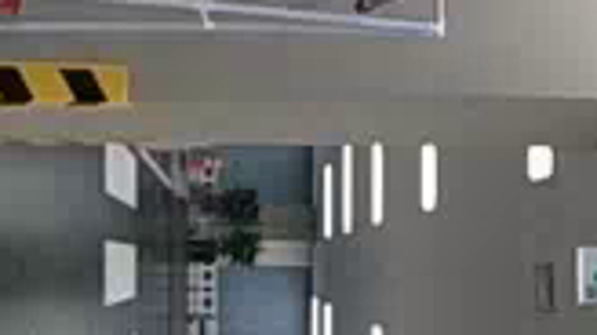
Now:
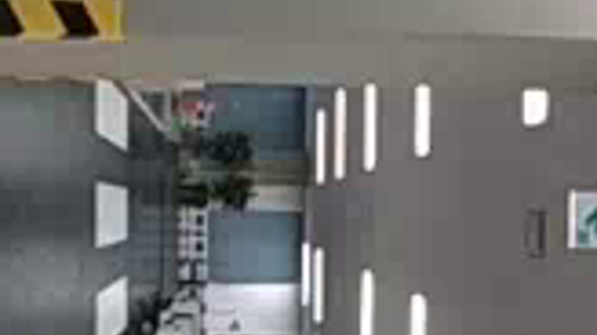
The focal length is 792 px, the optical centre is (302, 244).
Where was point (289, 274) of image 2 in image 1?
[298, 330]
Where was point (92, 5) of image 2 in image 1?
[100, 73]
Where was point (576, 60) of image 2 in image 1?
[578, 117]
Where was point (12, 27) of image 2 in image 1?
[22, 95]
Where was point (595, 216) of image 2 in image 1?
out of view
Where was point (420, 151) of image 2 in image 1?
[427, 207]
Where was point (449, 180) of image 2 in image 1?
[457, 236]
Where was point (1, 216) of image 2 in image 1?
[10, 277]
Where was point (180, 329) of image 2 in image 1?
out of view
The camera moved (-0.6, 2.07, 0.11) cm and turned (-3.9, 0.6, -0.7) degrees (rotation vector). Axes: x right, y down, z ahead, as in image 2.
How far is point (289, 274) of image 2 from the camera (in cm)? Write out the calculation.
Match in image 1: (298, 330)
Lens distortion: small
With the camera's turn undone = (298, 330) rotated by (3.9, -0.6, 0.7) degrees = (289, 276)
Parallax in y = 276 - 274 = 2 px, too small to triangulate
Estimated depth ≈ 1334.9 cm
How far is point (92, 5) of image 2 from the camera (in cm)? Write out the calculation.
Match in image 1: (100, 73)
Lens distortion: small
With the camera's turn undone = (100, 73) rotated by (3.9, -0.6, 0.7) degrees = (90, 13)
Parallax in y = 13 - 5 = 8 px, too small to triangulate
Estimated depth ≈ 197.8 cm
